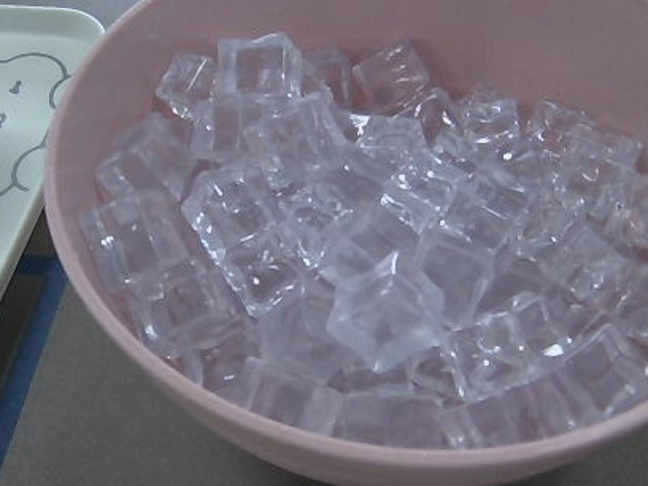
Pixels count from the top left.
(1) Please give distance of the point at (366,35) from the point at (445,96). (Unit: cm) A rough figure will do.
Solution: 4
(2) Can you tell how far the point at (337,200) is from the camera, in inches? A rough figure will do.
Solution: 9
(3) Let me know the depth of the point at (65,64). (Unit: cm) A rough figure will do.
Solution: 37
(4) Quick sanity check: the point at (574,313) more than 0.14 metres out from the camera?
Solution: yep
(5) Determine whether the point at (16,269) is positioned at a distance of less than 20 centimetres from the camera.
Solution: nope
